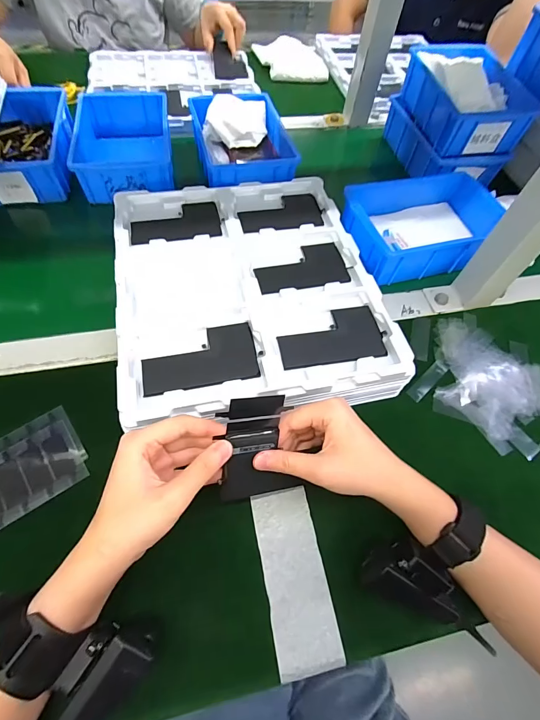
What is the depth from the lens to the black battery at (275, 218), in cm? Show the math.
Edge pixels: (238, 217), (320, 209)
Physical span across the view ≈ 10.6 cm
Span in pixels = √((320 - 238)² + (217 - 209)²) = 82 px
Focal length ≈ 350 px
Depth = focal length · physical span / span in pixels = 350 · 10.6 / 82 = 45.2 cm
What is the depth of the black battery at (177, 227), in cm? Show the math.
Edge pixels: (130, 228), (220, 218)
Physical span across the view ≈ 11.0 cm
Span in pixels = √((220 - 130)² + (228 - 218)²) = 91 px
Depth = focal length · physical span / span in pixels = 350 · 11.0 / 91 = 42.3 cm
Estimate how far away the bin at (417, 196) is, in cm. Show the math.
Edge pixels: (346, 230), (506, 210)
Physical span across the view ≈ 21.8 cm
Span in pixels = √((506 - 346)² + (230 - 210)²) = 161 px
Depth = focal length · physical span / span in pixels = 350 · 21.8 / 161 = 47.4 cm
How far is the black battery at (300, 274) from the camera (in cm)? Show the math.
Edge pixels: (254, 275), (344, 261)
Physical span across the view ≈ 10.4 cm
Span in pixels = √((344 - 254)² + (275 - 261)²) = 91 px
Depth = focal length · physical span / span in pixels = 350 · 10.4 / 91 = 40.0 cm
